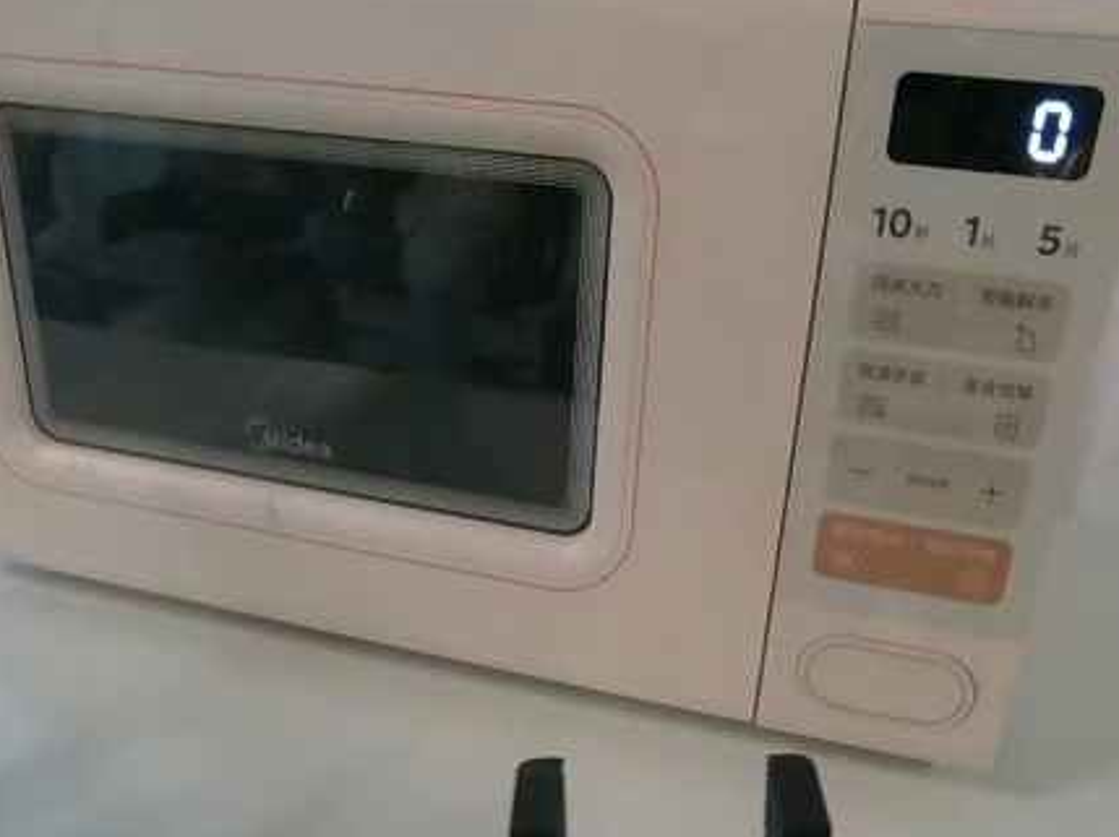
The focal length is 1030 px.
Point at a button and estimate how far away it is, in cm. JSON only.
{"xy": [882, 681], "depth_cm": 33.8}
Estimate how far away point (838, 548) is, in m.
0.324
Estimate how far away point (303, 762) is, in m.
0.341
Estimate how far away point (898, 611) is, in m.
0.327
